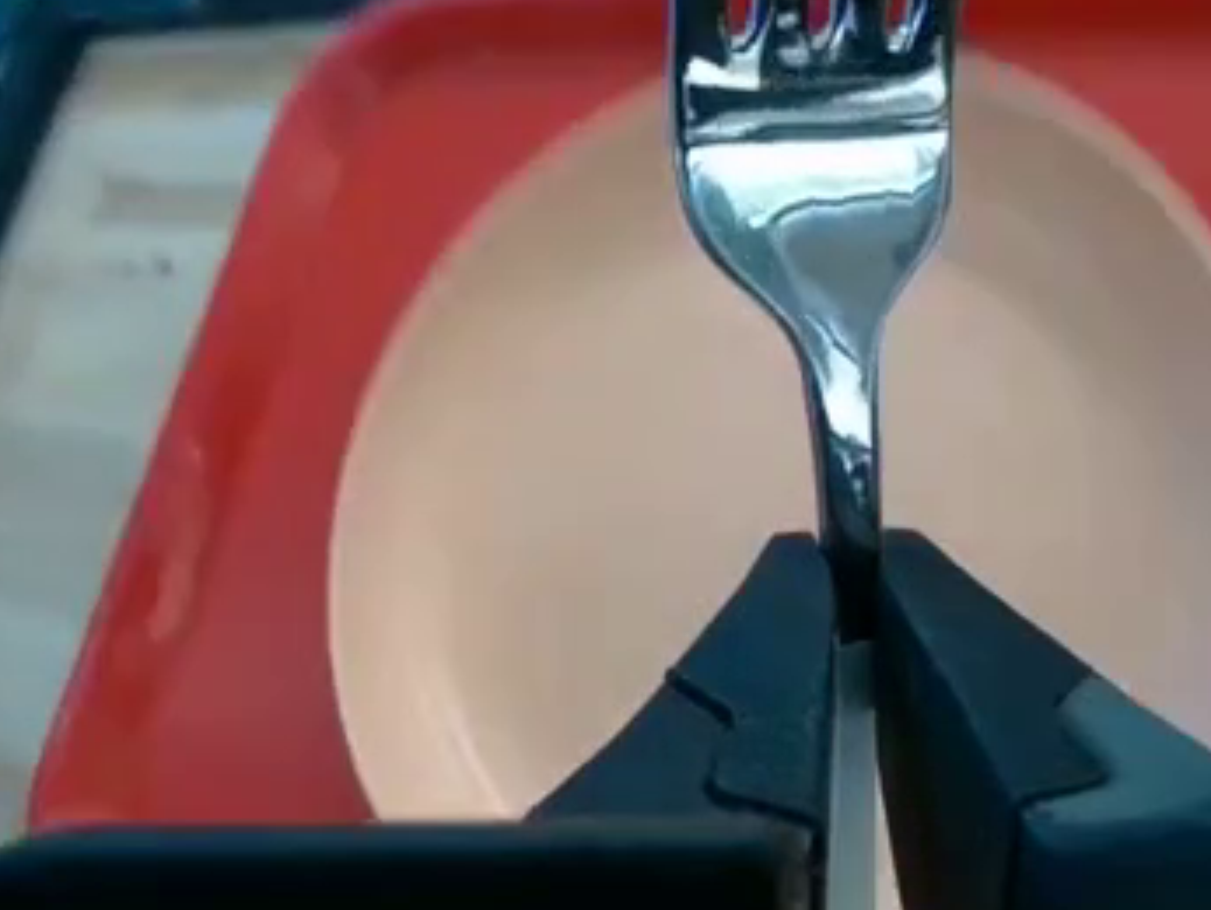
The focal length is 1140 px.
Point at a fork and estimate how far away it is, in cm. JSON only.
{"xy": [806, 106], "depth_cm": 10.8}
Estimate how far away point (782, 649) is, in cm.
7.9
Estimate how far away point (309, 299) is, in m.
0.424
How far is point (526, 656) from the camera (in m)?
0.326
